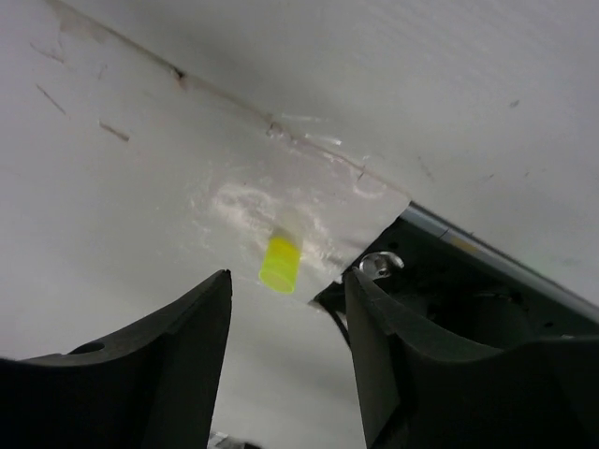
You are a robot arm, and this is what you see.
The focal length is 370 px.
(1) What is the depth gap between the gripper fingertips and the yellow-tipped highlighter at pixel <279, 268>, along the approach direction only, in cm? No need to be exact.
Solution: 5cm
